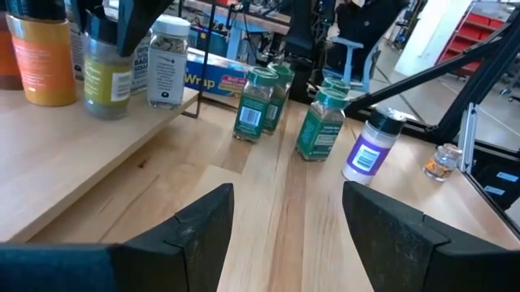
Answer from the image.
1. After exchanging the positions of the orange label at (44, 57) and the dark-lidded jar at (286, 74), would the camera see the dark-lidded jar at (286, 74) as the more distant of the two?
No.
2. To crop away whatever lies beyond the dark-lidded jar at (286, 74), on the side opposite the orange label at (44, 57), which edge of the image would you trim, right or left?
Right.
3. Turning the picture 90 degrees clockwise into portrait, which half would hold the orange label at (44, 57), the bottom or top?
Top.
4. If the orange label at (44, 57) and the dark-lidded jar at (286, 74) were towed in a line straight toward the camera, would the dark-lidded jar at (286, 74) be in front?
No.
